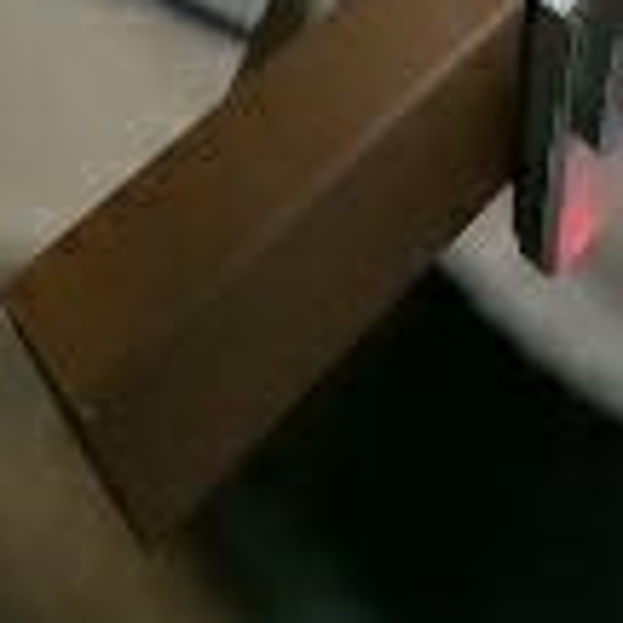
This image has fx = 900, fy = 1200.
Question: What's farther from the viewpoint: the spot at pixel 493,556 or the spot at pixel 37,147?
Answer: It would be the spot at pixel 37,147.

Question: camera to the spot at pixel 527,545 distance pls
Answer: The spot at pixel 527,545 sits about 15.3 cm away.

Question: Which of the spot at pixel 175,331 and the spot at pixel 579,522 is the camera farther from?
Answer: Looks like the spot at pixel 579,522.

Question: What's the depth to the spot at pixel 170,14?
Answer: The spot at pixel 170,14 sits about 38.9 cm away.

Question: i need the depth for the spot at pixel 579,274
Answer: About 54.9 cm from the camera.

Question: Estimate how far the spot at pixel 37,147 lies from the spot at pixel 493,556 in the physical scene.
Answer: The distance is about 14.4 cm.

